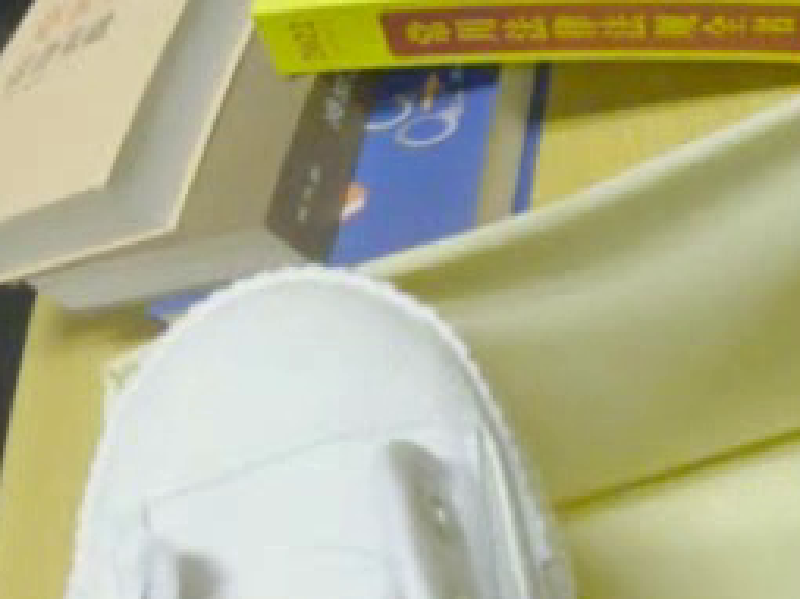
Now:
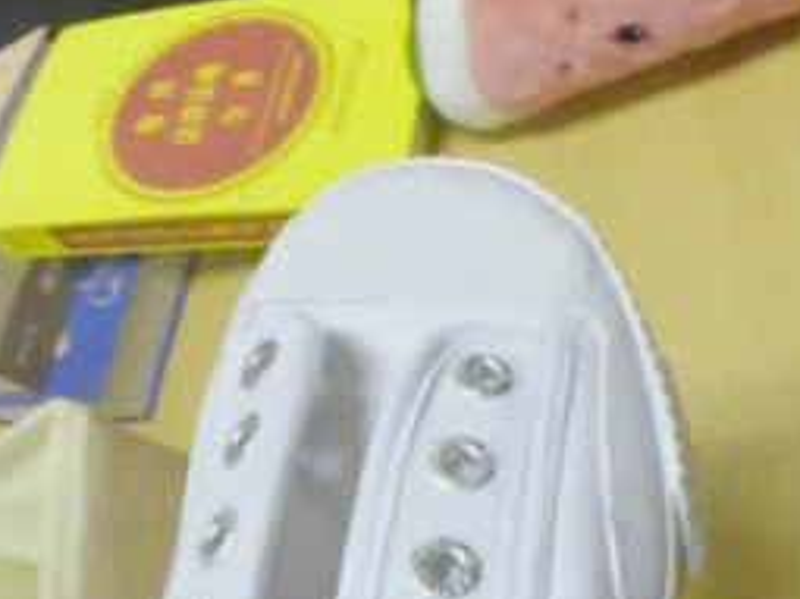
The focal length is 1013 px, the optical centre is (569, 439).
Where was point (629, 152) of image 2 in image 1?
out of view
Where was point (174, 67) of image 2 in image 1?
out of view
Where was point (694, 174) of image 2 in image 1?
out of view
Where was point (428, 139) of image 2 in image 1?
out of view
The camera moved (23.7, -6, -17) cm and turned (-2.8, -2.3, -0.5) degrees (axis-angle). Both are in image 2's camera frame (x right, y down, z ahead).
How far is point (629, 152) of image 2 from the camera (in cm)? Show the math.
In image 1: out of view, so can't triangulate
Estimated depth ≈ 46.2 cm
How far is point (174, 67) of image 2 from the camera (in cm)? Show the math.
In image 1: out of view, so can't triangulate
Estimated depth ≈ 51.8 cm
